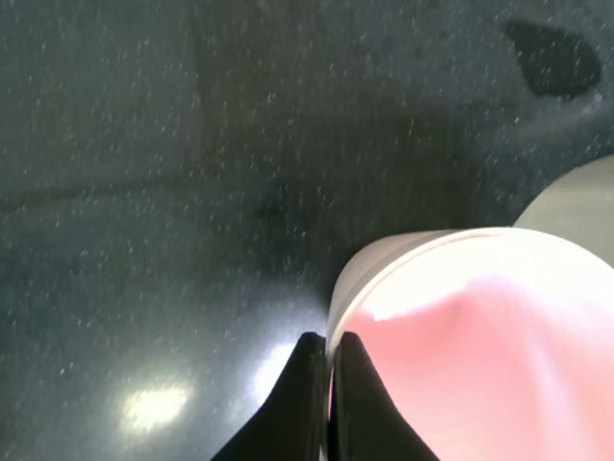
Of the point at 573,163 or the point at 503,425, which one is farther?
the point at 573,163

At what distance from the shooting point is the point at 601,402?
0.361ft

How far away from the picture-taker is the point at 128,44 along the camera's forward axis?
0.161m

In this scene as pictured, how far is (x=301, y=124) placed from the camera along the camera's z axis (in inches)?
6.69

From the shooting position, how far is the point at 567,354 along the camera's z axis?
120 millimetres

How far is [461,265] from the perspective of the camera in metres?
0.152

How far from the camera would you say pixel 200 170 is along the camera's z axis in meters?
0.167

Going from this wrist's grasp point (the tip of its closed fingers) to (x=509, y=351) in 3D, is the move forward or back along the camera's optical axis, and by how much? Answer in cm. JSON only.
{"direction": "forward", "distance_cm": 4.0}

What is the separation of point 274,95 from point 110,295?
0.104m

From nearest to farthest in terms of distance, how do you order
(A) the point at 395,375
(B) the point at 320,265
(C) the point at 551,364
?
(C) the point at 551,364 → (A) the point at 395,375 → (B) the point at 320,265

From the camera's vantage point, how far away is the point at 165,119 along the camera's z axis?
164 mm

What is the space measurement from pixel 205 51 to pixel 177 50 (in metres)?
0.011

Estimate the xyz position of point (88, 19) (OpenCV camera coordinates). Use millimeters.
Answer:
(-84, -81, 159)

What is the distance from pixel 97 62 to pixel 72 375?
125 millimetres

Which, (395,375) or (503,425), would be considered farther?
(395,375)

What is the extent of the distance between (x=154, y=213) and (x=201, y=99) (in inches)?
1.94

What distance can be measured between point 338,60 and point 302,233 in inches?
2.85

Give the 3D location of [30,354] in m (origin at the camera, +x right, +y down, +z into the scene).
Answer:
(-0.110, 0.049, 0.163)

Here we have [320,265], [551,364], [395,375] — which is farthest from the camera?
[320,265]

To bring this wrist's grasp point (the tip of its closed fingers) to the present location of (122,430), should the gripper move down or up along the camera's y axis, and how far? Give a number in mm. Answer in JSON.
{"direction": "down", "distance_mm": 46}

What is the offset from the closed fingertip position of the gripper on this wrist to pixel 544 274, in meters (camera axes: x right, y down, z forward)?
(0.070, -0.023, 0.025)

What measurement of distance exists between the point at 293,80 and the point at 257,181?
0.044m

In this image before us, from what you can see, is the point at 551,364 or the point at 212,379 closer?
the point at 551,364

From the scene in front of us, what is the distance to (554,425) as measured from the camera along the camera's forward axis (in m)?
0.118

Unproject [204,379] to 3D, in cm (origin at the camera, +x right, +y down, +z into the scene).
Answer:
(-4.2, 6.1, 17.1)

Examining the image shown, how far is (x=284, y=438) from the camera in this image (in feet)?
0.206

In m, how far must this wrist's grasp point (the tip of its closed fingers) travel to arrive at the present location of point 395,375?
0.068
